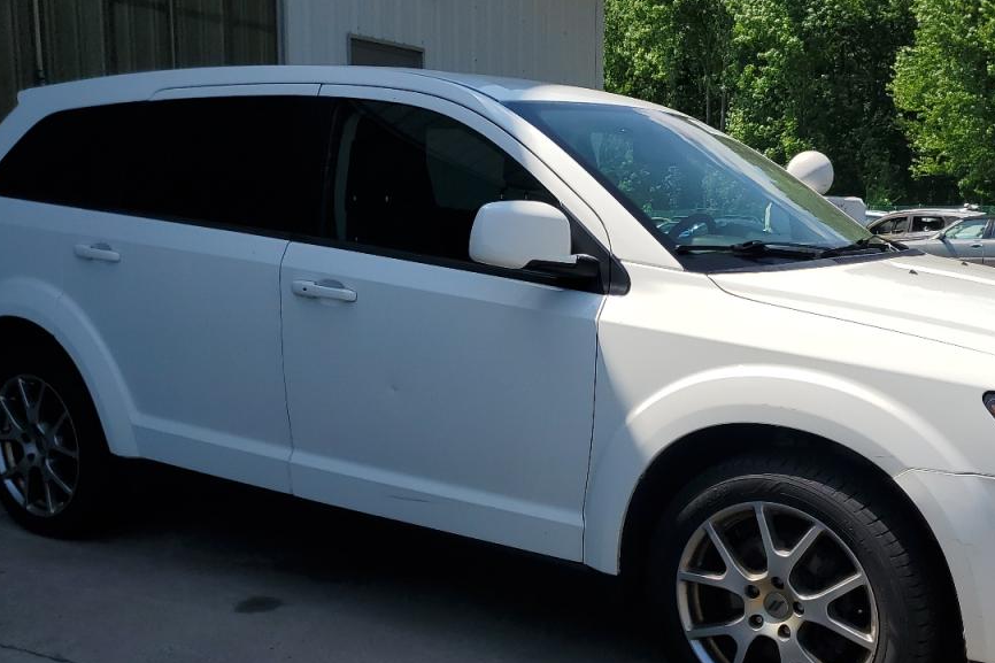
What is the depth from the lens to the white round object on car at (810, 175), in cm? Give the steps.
Edges: (792, 157), (832, 186)
Real span across the line of sight ~ 20.7 cm
Span in the image = sqrt((832 - 792)**2 + (186 - 157)**2) = 49 px
Focal length ~ 1280 px
Distance = focal length * real span / span in the image = 1280 * 20.7 / 49 = 540.7 cm
